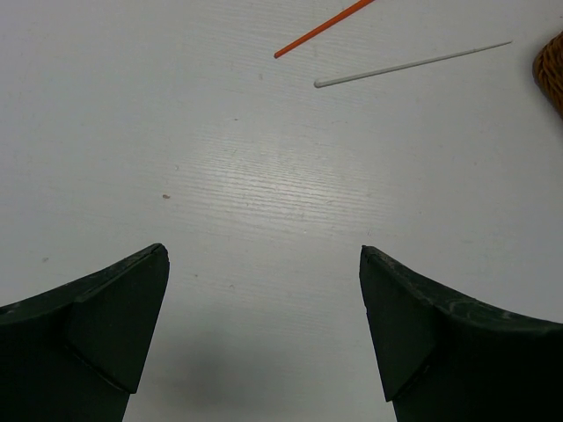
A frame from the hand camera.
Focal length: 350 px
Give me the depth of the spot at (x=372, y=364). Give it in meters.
Measured from the camera, the spot at (x=372, y=364) is 0.325 m away.
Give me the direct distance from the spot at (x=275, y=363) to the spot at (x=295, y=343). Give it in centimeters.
The spot at (x=295, y=343) lies at a distance from the spot at (x=275, y=363) of about 2.5 cm.
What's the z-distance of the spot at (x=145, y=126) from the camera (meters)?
Along the camera's viewing axis, the spot at (x=145, y=126) is 0.332 m out.
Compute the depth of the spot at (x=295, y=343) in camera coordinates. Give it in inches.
The distance from the camera to the spot at (x=295, y=343) is 12.6 in.
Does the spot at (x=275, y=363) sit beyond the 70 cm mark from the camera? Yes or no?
No.
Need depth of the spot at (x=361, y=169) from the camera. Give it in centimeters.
The spot at (x=361, y=169) lies at roughly 34.6 cm from the camera.
